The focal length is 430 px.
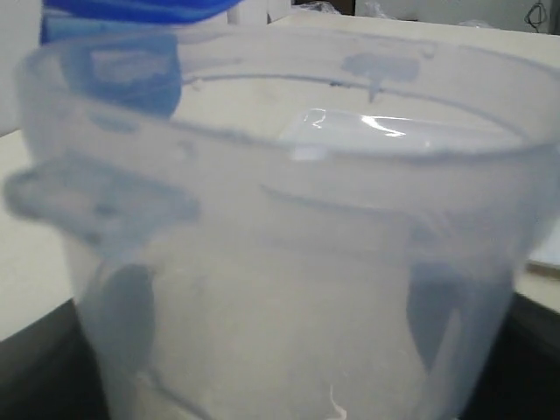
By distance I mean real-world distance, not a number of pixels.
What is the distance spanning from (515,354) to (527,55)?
702mm

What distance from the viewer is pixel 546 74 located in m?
0.58

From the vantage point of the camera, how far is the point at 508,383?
0.09m

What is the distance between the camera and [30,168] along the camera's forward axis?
1.209 feet

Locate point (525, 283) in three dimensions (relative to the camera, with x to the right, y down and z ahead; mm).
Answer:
(146, 55, 257)

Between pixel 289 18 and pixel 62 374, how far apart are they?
0.87 m

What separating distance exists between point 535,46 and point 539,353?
2.522 feet

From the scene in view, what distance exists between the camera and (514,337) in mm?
84

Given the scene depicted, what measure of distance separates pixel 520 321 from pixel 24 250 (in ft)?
0.95

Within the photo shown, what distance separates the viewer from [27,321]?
0.23 m

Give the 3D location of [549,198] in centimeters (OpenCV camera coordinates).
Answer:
(20.6, 0.6, 33.1)

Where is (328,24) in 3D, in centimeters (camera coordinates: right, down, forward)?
(9.6, -31.7, 82.4)

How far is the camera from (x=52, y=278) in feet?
0.86

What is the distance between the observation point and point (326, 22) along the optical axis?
839mm

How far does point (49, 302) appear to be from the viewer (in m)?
0.24

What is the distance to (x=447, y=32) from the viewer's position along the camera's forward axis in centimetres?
77.5

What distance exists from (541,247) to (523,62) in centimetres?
43.5
